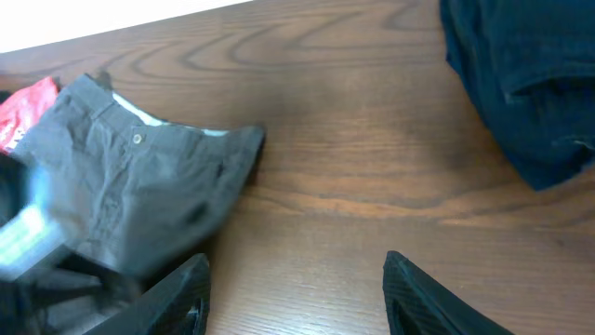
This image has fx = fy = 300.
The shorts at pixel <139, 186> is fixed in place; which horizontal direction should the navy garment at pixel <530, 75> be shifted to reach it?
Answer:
left
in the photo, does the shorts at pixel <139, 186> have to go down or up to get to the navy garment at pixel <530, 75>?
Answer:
up
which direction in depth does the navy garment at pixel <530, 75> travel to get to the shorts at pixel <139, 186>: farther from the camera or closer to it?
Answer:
farther
